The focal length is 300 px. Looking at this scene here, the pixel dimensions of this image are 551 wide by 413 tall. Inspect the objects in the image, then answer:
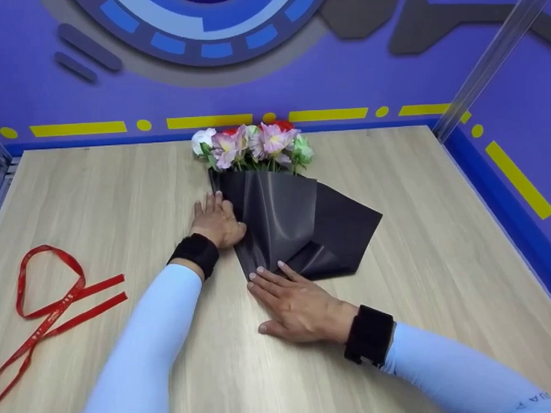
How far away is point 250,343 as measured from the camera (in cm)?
53.2

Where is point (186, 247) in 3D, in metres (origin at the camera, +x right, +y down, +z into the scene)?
(-0.147, 0.068, 0.491)

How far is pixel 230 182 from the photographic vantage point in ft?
2.288

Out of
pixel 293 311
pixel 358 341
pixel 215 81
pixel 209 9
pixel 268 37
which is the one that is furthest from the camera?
pixel 215 81

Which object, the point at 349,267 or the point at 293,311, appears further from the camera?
the point at 349,267

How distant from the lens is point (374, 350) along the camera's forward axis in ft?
1.464

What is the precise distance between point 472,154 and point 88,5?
0.959 metres

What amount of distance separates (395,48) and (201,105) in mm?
468

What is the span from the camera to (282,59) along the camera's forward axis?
685 mm

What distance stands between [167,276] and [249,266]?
0.202 m

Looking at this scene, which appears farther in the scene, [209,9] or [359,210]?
[359,210]

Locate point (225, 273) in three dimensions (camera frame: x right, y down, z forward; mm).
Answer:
(-99, 134, 596)

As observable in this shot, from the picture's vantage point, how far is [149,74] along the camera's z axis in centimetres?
64.6

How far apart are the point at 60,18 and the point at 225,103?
1.187ft

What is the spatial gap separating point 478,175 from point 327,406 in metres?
0.702

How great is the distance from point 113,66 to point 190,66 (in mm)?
160

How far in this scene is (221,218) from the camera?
24.00 inches

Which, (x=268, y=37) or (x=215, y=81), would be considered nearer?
(x=268, y=37)

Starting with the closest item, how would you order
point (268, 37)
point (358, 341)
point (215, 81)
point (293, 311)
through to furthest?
point (358, 341), point (293, 311), point (268, 37), point (215, 81)

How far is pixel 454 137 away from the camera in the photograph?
918mm

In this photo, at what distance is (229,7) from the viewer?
1.868 ft

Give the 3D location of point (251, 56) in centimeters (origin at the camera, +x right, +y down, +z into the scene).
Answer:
(-5.2, -32.7, 65.4)

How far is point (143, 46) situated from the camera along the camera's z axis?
23.22 inches
